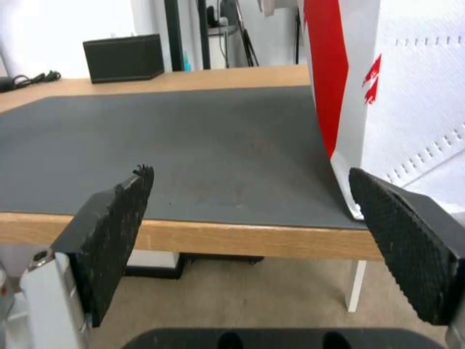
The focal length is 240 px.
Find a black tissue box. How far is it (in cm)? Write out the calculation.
Pixel: (133, 57)
Edge pixels: (87, 63), (162, 55)
Apparent span = √((162 − 87)² + (63 − 55)²) = 75 px
Real span ≈ 22.8 cm
Depth = focal length × real span / apparent span = 240 × 22.8 / 75 = 73.0 cm
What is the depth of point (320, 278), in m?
1.176
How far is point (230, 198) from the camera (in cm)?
24.3
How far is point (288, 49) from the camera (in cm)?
289.4
